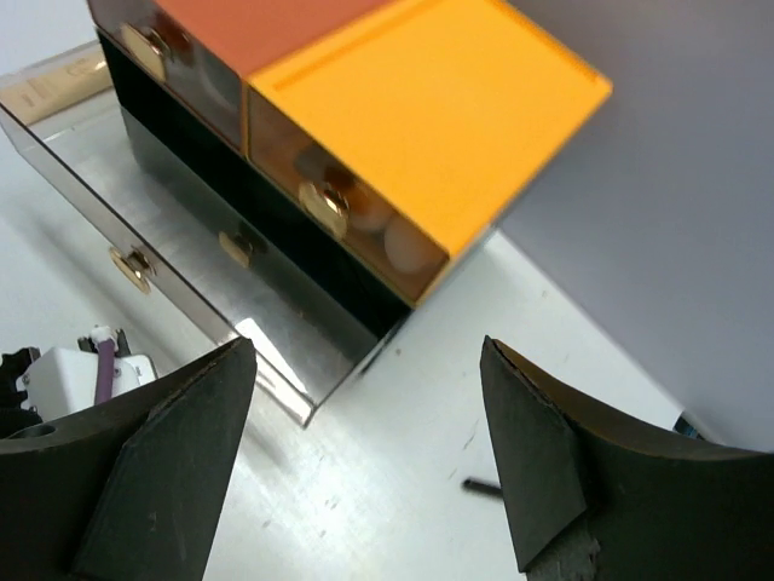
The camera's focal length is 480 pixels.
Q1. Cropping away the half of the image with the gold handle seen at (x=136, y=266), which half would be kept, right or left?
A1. Right.

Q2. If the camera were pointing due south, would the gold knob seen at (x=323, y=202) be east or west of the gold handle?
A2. West.

